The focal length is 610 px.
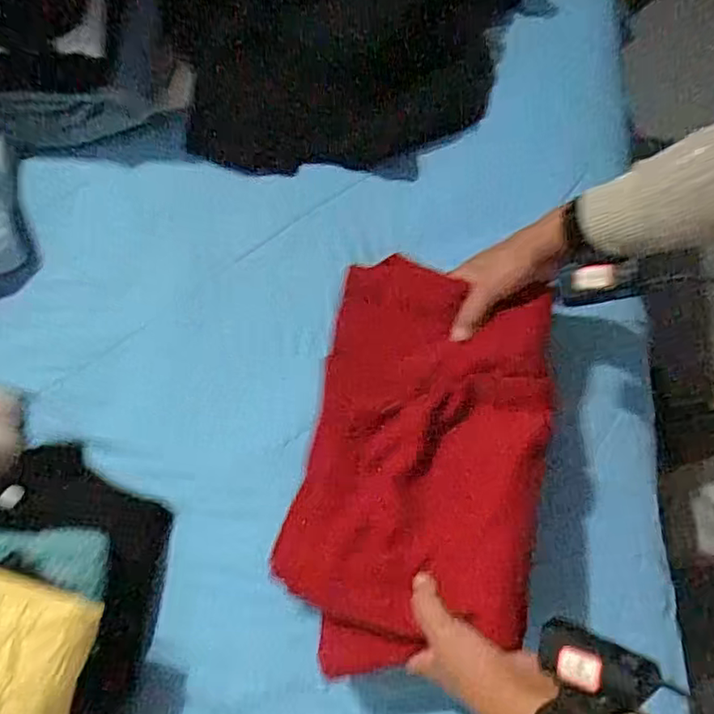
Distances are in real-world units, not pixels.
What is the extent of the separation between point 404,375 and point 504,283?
0.133 meters

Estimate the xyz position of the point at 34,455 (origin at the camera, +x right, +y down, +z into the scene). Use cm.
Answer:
(-34.1, 10.4, 64.7)

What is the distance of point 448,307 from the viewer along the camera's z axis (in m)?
0.616

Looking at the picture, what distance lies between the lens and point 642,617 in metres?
0.623

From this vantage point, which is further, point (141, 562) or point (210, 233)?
point (210, 233)

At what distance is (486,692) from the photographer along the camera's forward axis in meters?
0.435

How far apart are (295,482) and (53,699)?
296 mm

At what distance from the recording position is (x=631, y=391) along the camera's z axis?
0.689m

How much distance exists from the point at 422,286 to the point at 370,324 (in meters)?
0.068

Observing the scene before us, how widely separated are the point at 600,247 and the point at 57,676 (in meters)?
0.563

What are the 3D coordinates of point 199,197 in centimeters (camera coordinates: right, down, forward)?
(-20.1, -20.4, 78.3)

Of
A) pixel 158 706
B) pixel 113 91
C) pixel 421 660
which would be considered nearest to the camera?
pixel 421 660

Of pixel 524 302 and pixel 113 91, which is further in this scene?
pixel 113 91

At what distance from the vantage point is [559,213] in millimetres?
551

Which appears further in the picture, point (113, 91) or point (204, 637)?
point (113, 91)

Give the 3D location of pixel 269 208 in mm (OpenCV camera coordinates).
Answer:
(-113, -193, 794)

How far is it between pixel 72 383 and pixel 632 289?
618 millimetres

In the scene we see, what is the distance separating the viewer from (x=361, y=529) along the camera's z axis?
0.559 meters

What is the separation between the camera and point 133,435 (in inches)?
27.56

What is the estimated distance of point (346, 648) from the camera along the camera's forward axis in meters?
0.517

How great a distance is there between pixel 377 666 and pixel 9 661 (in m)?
0.291

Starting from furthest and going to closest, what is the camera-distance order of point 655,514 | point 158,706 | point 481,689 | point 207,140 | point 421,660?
point 207,140 > point 655,514 > point 158,706 > point 421,660 > point 481,689

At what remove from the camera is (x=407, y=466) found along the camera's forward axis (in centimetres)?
57.2
